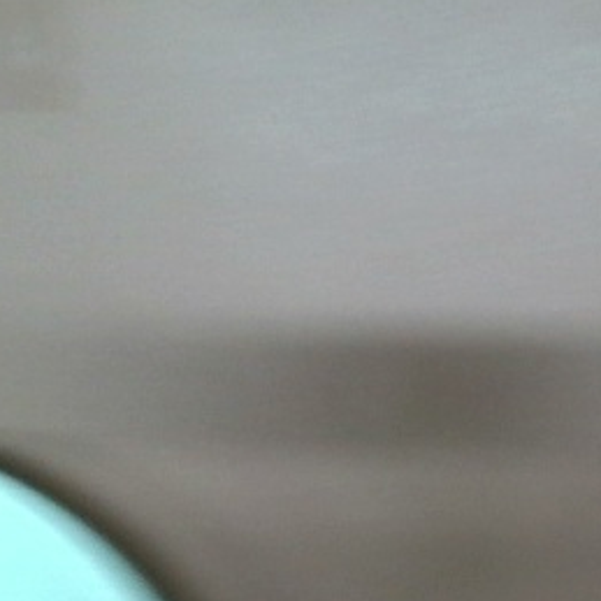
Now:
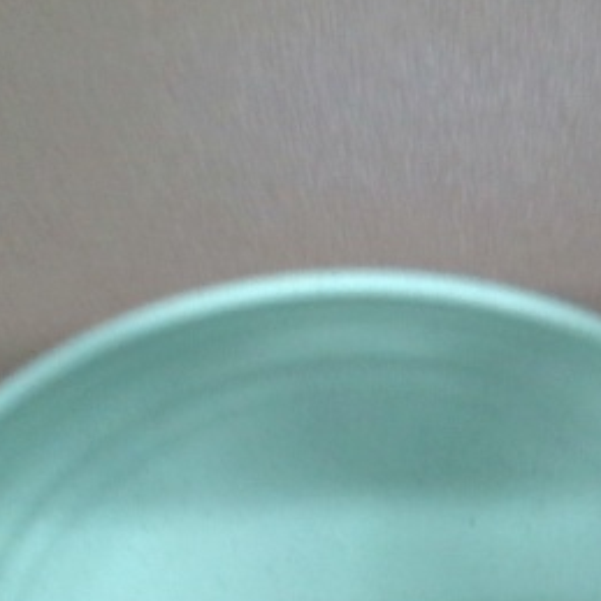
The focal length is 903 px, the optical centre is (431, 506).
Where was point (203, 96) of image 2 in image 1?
out of view
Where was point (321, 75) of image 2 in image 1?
out of view
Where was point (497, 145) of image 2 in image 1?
out of view
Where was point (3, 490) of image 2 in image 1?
out of view
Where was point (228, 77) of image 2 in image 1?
out of view
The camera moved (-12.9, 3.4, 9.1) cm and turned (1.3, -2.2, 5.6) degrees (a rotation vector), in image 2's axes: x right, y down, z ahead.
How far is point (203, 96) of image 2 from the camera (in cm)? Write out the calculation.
In image 1: out of view, so can't triangulate
Depth ≈ 15.1 cm
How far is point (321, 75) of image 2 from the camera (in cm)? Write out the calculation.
In image 1: out of view, so can't triangulate
Depth ≈ 15.0 cm
